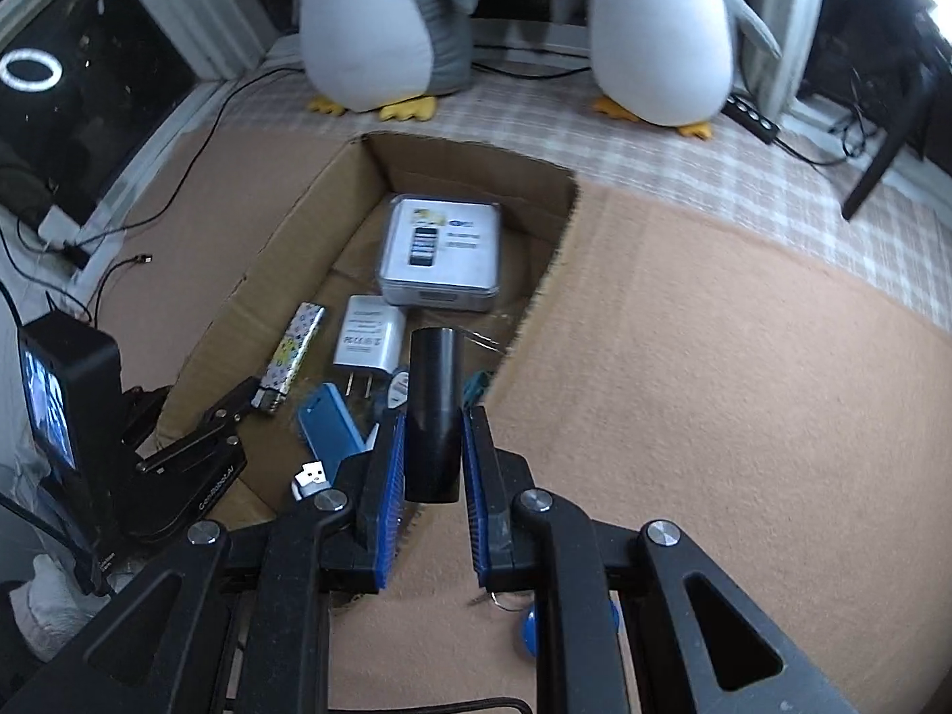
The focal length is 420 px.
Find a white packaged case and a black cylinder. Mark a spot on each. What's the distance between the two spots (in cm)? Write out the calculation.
White packaged case: pixel (439, 254), depth ≈ 23.7 cm
Black cylinder: pixel (435, 381), depth ≈ 12.0 cm
Offset across the image ≈ 5.3 cm
Depth offset = 23.7 − 12.0 = 11.7 cm
Total distance = √(offset across the image² + depth offset²) = √(5.3² + 11.7²) = 12.8 cm
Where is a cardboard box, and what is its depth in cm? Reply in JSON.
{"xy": [323, 254], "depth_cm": 29.4}
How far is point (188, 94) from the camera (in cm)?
53.8
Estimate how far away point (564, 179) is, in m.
0.214
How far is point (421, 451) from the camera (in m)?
0.117
